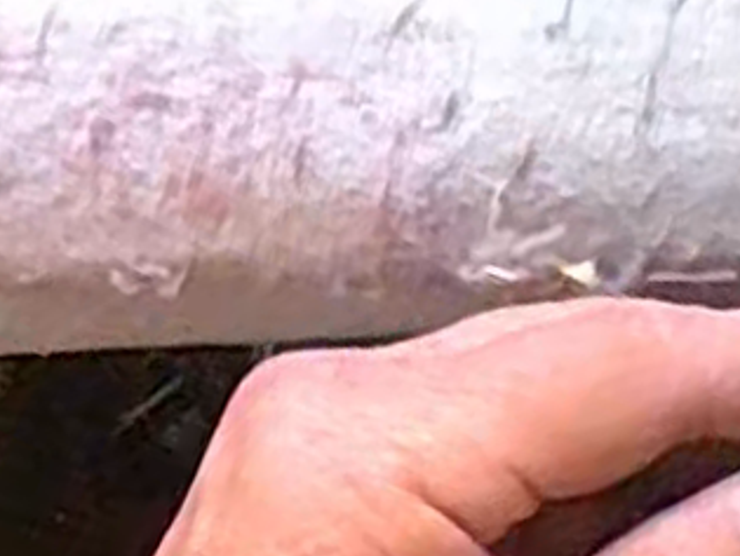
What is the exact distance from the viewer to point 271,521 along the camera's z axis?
175 mm

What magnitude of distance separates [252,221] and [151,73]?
0.082ft

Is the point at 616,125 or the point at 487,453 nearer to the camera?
the point at 487,453

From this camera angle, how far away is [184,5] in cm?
22.5

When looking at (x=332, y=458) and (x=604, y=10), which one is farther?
(x=604, y=10)

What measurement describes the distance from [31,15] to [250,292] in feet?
0.163

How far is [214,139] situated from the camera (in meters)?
0.222

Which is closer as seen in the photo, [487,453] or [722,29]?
[487,453]

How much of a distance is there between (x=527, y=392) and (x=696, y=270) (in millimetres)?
57

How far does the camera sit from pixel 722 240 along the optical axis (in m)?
0.224

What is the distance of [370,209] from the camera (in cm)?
22.3

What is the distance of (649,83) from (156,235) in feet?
0.242

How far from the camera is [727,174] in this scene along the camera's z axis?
22.4cm

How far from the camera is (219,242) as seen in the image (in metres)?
0.225

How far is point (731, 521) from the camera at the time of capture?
0.614 feet

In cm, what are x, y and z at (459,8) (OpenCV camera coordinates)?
(1.3, -3.9, 22.9)

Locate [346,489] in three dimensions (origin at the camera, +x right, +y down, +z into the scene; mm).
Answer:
(-2, 23, 172)

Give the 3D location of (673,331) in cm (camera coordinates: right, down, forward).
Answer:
(3.6, 0.6, 18.6)

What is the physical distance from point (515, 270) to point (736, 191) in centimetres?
3.5

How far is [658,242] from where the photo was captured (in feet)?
0.736
